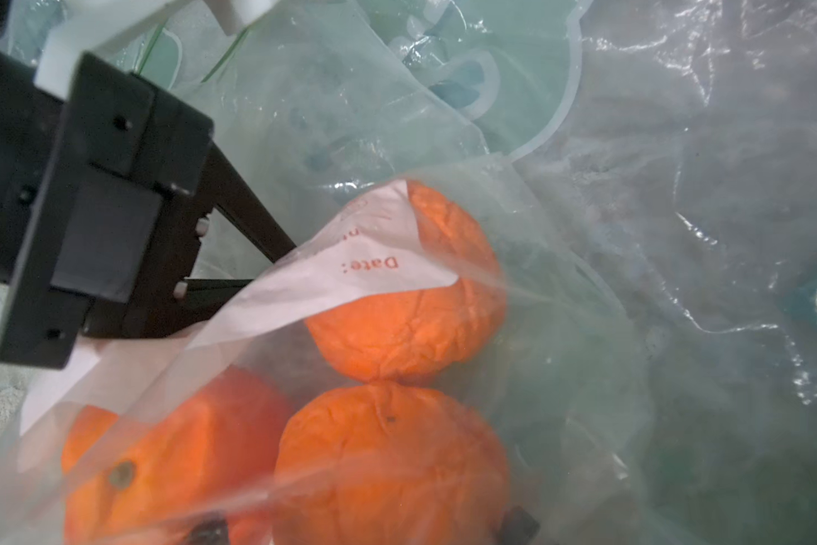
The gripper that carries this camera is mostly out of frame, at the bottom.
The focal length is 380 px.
Q: What side-to-side motion aligns the claw with the orange at <391, 336>? Use centimetres. Return JSON. Use signs: + is right.
A: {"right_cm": 0.9}
Q: I need the approach-axis distance from the fingertips to the orange at <391, 336>. Use centimetres. Return JSON.
A: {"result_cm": 2.9}
Q: The white label at <365, 257> within 3 centimeters of the fingers' ends? Return JSON.
A: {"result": false}
Q: To point directly at the orange at <391, 336>, which way does the arm need to shift in the wrist camera view, upward or downward? Return JSON.
A: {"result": "up"}
